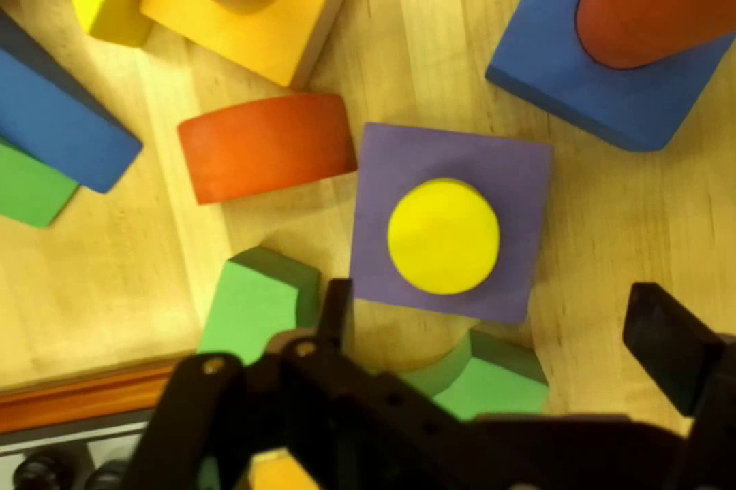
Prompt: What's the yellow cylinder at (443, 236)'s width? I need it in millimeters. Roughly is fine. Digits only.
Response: 38

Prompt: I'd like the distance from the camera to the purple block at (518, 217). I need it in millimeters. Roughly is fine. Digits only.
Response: 202

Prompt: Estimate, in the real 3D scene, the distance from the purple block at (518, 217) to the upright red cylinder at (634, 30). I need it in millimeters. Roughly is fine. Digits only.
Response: 80

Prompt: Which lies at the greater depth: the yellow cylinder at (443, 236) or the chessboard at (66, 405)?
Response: chessboard

